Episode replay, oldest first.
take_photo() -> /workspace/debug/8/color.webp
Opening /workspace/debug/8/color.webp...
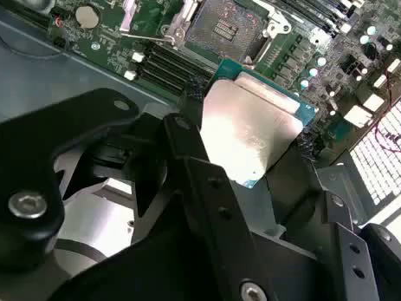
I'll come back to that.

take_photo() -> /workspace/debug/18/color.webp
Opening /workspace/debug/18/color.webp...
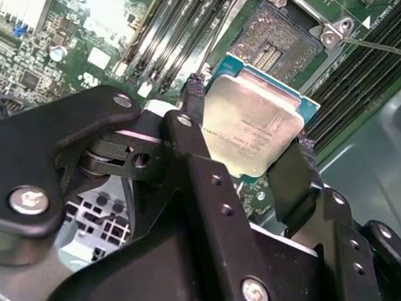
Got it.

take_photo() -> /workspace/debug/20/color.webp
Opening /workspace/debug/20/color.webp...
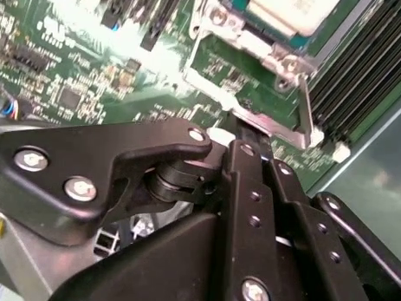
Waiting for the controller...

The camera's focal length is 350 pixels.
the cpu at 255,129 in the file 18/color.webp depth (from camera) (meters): 0.146
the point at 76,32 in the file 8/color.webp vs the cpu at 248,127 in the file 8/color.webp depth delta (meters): 0.178
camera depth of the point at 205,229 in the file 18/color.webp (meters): 0.071
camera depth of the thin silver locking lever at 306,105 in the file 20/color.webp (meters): 0.189
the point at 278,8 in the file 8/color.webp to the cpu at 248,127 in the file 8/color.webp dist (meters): 0.196
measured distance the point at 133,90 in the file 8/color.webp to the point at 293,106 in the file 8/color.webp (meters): 0.229
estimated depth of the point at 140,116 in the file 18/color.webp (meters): 0.111
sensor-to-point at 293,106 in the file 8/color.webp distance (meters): 0.140
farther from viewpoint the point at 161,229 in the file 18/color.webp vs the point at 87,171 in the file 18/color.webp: point at 87,171 in the file 18/color.webp
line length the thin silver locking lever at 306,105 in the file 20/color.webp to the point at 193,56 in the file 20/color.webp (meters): 0.068
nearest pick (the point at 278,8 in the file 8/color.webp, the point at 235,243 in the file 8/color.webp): point at 235,243 in the file 8/color.webp
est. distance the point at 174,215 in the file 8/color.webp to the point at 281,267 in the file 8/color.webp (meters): 0.029
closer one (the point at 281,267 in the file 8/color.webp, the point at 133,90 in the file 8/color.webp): point at 281,267 in the file 8/color.webp
